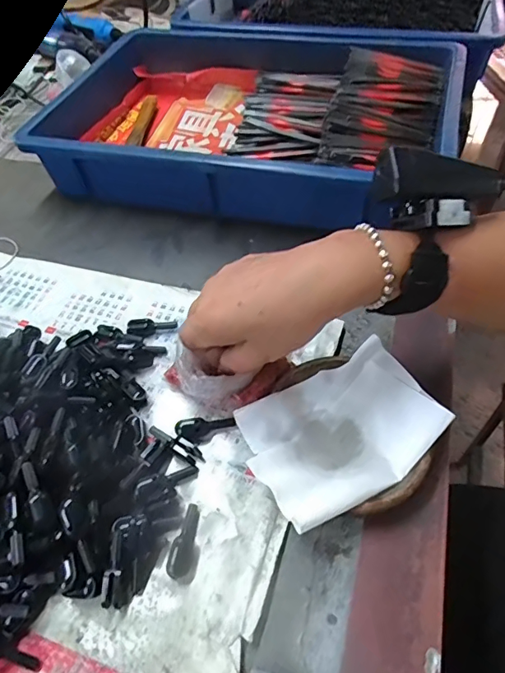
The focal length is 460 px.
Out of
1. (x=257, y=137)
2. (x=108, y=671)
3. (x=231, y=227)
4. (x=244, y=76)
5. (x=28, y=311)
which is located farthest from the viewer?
(x=244, y=76)

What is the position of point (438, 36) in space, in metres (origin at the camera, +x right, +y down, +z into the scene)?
(0.217, -0.350, 0.542)

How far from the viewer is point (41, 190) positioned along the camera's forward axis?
545 mm

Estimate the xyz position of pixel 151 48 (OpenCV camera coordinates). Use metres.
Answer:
(-0.140, -0.402, 0.647)

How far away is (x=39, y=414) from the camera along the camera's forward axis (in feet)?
1.056

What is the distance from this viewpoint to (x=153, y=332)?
40.1 centimetres

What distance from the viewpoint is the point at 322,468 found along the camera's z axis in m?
0.309

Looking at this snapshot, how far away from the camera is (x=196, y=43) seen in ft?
2.092

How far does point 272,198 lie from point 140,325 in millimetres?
175

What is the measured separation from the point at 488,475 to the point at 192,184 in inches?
34.63

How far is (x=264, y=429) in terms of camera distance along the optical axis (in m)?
0.323

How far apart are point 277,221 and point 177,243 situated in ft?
0.348

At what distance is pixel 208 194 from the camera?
0.460 metres

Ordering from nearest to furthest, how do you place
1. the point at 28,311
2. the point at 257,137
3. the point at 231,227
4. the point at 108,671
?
the point at 108,671 → the point at 28,311 → the point at 231,227 → the point at 257,137

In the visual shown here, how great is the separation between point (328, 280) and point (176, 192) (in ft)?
0.869

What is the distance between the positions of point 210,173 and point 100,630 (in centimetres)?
36.6

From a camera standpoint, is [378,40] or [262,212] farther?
[378,40]

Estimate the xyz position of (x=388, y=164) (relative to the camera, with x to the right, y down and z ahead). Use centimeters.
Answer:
(8.0, -10.0, 27.2)

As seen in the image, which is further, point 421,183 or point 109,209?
point 109,209

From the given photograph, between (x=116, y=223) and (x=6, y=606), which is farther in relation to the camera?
(x=116, y=223)

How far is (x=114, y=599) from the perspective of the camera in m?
0.272

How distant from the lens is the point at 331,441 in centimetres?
32.4

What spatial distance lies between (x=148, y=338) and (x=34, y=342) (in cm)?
9.0
